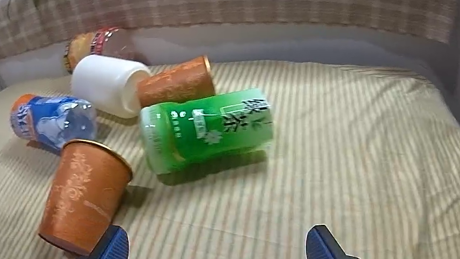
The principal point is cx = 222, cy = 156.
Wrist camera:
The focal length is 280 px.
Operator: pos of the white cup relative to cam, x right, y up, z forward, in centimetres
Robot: [-13.6, 8.7, 31.3]
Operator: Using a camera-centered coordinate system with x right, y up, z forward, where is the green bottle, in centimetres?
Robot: [-3.1, 1.5, 24.0]
